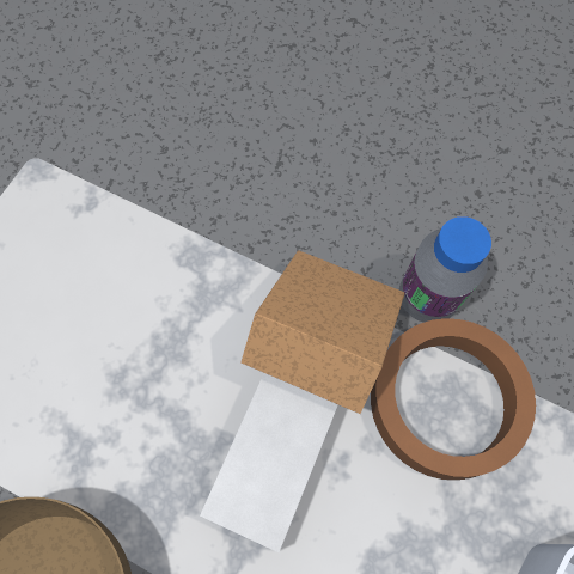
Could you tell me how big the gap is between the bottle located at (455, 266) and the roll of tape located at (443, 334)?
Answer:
0.004 meters
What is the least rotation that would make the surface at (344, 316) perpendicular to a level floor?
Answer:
53°
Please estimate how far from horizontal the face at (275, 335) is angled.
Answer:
53°
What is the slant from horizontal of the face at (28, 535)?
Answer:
0°
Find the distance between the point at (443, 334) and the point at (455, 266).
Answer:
0.063 meters
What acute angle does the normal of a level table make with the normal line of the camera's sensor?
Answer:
21°
